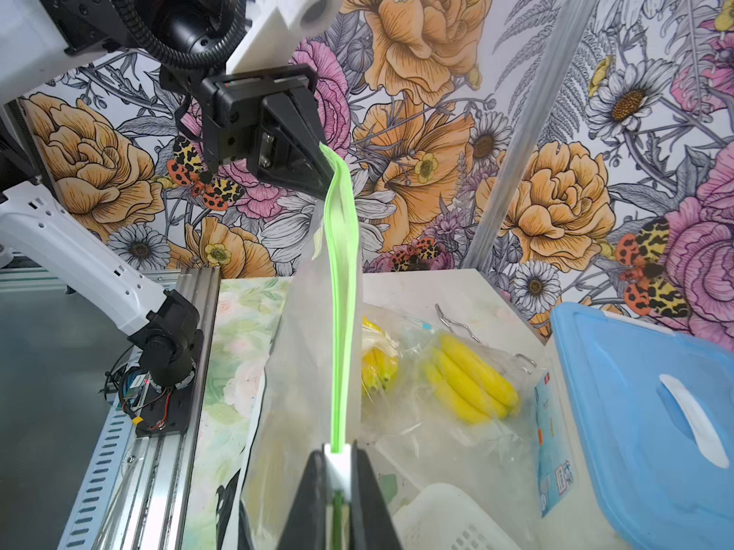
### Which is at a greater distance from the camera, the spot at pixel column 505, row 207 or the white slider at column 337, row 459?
The spot at pixel column 505, row 207.

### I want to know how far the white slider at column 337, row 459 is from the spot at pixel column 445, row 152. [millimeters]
Approx. 749 millimeters.

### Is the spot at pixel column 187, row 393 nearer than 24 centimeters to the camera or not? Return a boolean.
False

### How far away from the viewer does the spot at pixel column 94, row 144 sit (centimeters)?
Approx. 53.1 centimeters.

